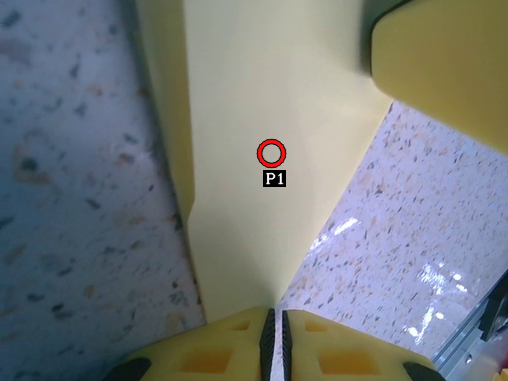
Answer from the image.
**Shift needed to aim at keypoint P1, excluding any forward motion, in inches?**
0.0 inches to the left, 2.0 inches up

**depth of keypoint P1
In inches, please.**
2.7 inches

